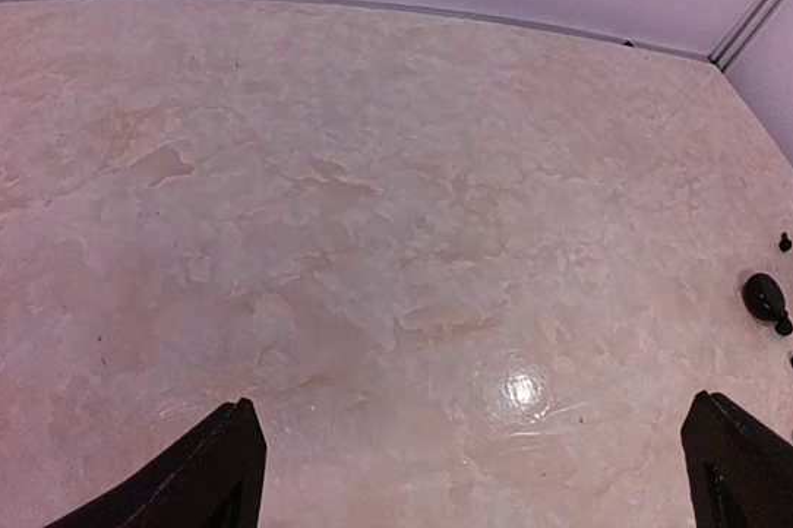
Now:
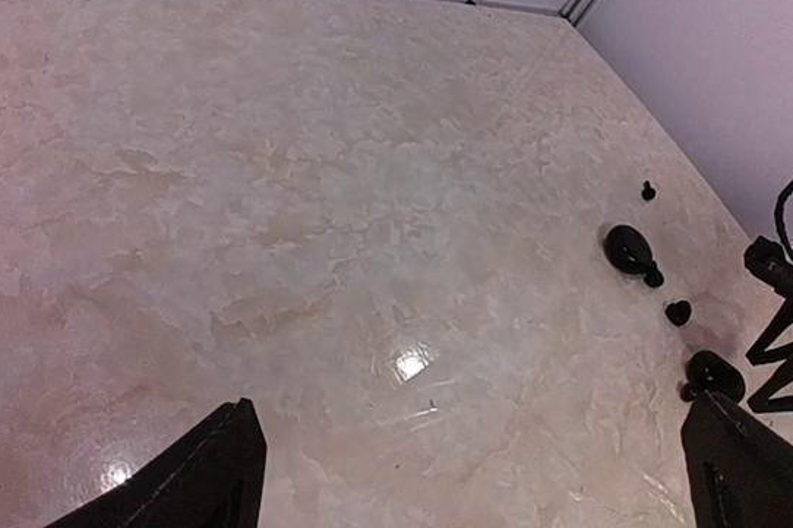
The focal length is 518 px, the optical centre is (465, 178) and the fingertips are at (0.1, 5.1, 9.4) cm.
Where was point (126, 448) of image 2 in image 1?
[302, 430]
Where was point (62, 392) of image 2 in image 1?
[244, 374]
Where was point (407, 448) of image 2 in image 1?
[555, 458]
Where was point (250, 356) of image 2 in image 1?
[426, 360]
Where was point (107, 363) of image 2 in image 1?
[291, 352]
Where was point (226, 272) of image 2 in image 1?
[409, 282]
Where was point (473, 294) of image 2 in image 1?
[626, 325]
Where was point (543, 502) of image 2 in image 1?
[663, 522]
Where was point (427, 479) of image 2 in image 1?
[568, 488]
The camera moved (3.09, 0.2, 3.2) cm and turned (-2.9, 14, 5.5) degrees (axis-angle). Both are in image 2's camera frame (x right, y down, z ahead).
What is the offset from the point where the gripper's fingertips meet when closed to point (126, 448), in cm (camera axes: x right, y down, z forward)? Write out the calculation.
Match in image 1: (302, 430)
Lens distortion: too large to triangulate
Estimated depth ≈ 17.8 cm
Right of the camera ≈ -15.5 cm
Down from the camera ≈ 12.3 cm
From the fingertips = (right, down, depth) - fingertips = (-15.5, 12.3, 17.8) - (0.1, 5.1, 9.4) = (-15.6, 7.2, 8.4) cm
Between the fingers? no
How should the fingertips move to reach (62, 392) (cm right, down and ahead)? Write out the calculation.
Match in image 1: (244, 374)
Lens distortion: too large to triangulate
Estimated depth ≈ 17.6 cm
Right of the camera ≈ -18.9 cm
Down from the camera ≈ 10.1 cm
From the fingertips = (right, down, depth) - fingertips = (-18.9, 10.1, 17.6) - (0.1, 5.1, 9.4) = (-19.0, 5.0, 8.2) cm
Between the fingers? no
